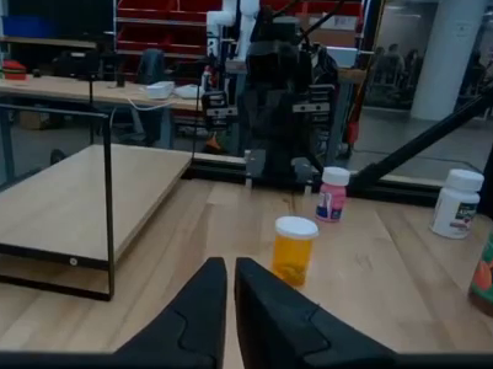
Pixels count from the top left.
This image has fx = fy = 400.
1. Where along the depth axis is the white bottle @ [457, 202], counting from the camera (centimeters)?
I'd estimate 56.6 cm.
